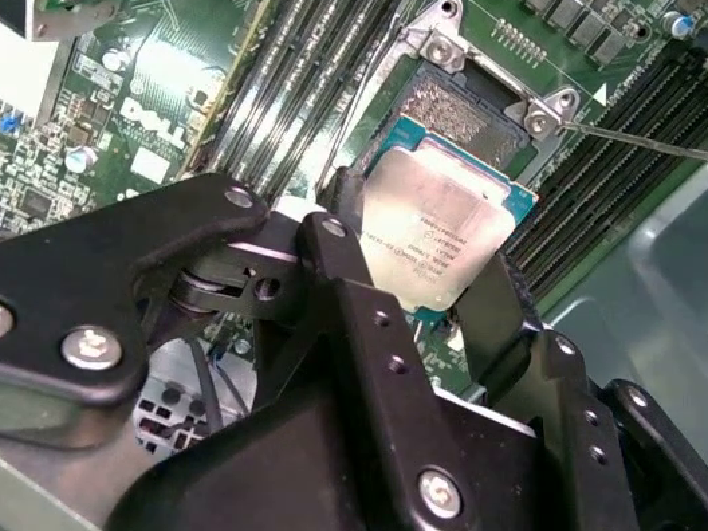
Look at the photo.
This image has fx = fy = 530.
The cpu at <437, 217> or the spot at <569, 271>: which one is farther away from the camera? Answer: That would be the spot at <569, 271>.
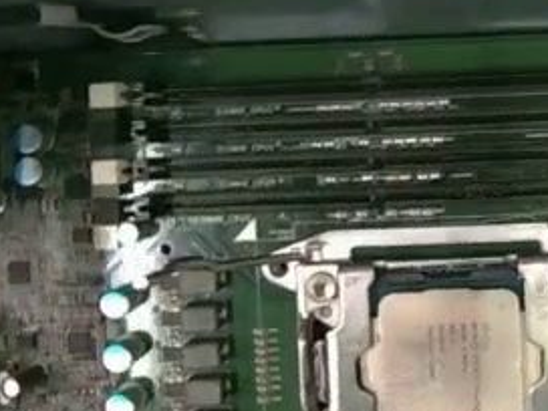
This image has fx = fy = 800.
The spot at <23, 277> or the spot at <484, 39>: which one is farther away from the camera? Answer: That would be the spot at <23, 277>.
